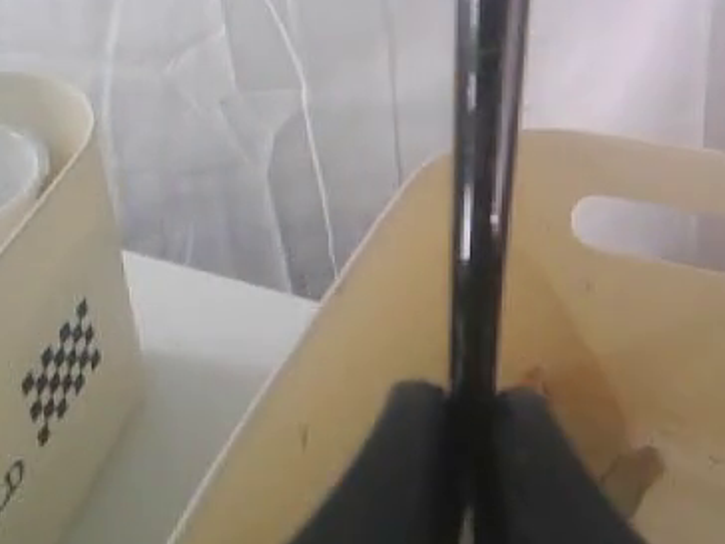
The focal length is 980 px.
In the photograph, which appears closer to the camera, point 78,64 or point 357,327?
point 357,327

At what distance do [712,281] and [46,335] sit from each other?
0.820ft

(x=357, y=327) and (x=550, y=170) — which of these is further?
(x=550, y=170)

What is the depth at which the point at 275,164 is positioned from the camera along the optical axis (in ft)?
1.922

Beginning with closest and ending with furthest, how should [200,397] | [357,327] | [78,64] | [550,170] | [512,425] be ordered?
[512,425]
[357,327]
[550,170]
[200,397]
[78,64]

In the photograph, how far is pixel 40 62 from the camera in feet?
2.024

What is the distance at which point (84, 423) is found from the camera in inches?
16.47

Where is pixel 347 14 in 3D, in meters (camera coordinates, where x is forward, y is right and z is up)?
(0.501, -0.008, 0.132)

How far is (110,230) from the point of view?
413 mm

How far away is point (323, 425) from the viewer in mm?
309

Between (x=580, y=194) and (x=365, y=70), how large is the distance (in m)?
0.180

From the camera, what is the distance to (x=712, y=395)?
1.307 ft

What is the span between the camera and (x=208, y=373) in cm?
50.2

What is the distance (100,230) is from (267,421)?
157 mm

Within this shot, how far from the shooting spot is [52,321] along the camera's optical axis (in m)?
0.377

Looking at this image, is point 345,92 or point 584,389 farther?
point 345,92

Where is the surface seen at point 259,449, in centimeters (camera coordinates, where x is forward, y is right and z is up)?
(27.7, -2.7, -4.8)

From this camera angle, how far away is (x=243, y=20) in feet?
1.748

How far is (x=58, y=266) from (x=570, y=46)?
0.237 meters

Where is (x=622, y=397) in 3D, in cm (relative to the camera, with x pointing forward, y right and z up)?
(41.7, 11.1, -5.4)

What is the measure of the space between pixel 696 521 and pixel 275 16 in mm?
325

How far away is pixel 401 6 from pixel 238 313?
0.595 ft

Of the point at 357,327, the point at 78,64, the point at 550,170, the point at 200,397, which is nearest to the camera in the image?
the point at 357,327
